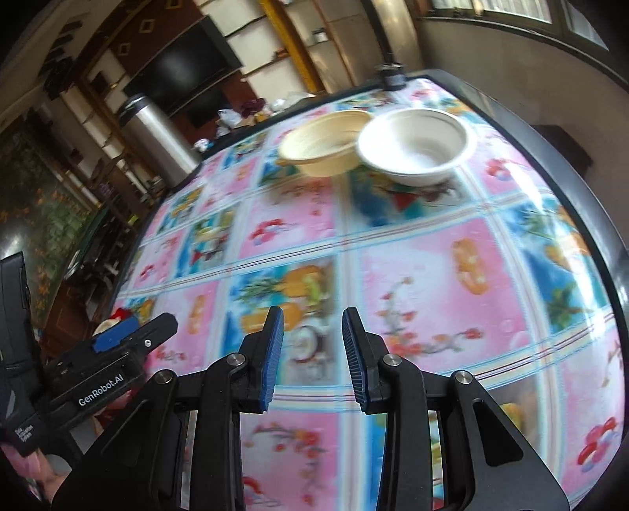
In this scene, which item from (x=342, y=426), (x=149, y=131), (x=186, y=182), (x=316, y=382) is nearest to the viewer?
(x=342, y=426)

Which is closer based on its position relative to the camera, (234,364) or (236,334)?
(234,364)

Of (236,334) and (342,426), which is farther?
(236,334)

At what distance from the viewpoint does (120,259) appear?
1350 millimetres

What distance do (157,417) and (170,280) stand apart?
0.342 m

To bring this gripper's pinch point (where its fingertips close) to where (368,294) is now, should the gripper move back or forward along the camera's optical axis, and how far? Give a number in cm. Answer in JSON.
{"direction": "forward", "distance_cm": 6.8}

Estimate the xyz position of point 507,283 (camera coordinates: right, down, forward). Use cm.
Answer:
(15.2, 2.0, 14.3)

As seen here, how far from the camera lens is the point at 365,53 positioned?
151.3cm

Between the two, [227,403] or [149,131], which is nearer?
[227,403]

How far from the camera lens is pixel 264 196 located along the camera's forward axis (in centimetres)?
34.6

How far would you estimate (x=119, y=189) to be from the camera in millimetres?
1090

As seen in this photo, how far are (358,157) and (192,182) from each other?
1.546 ft

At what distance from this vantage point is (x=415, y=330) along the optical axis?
0.164 metres

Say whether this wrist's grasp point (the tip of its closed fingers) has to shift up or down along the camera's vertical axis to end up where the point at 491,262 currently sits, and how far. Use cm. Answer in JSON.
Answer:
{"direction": "up", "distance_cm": 3.2}

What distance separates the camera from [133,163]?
2.239m

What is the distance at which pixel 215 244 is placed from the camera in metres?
0.333

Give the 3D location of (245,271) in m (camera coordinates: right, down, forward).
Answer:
(-0.076, 0.017, 0.273)

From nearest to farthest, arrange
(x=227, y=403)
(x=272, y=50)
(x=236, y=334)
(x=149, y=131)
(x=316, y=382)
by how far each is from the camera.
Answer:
(x=227, y=403)
(x=316, y=382)
(x=236, y=334)
(x=149, y=131)
(x=272, y=50)

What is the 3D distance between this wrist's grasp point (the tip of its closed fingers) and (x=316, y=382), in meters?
0.075

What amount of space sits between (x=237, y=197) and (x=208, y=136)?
7.933 ft

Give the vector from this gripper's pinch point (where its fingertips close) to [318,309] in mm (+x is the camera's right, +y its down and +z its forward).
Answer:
(5, 10, 80)

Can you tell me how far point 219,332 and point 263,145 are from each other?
40.3 centimetres

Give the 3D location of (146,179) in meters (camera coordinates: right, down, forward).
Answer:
(-2.074, -0.980, 2.431)

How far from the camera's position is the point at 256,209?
1.104 ft

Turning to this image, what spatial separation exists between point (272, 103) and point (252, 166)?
1942mm

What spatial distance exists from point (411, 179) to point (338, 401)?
0.205 metres

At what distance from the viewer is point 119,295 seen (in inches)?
15.91
